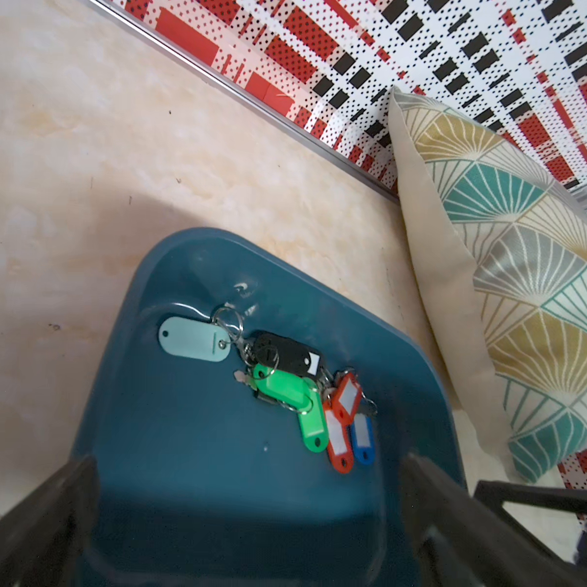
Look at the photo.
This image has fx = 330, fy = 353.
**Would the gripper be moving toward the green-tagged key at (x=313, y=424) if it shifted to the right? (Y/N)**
Y.

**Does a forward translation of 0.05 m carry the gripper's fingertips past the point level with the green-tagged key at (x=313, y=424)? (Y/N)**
N.

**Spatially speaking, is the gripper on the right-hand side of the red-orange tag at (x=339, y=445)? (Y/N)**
N.

